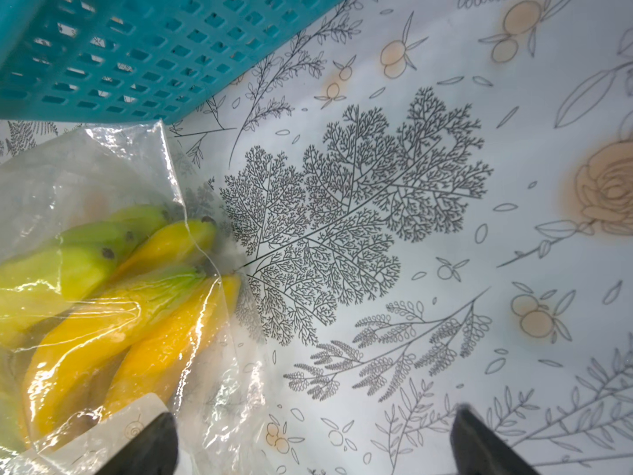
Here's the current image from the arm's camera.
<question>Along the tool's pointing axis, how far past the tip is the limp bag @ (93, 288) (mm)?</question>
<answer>58 millimetres</answer>
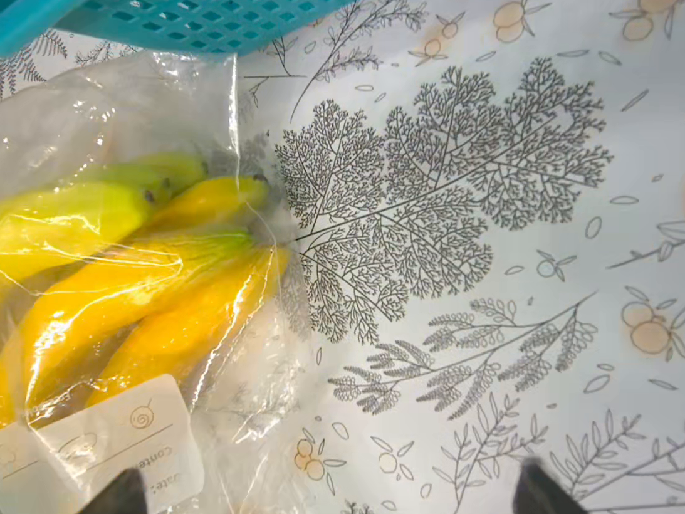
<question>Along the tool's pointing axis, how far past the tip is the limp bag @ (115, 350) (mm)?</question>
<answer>80 millimetres</answer>
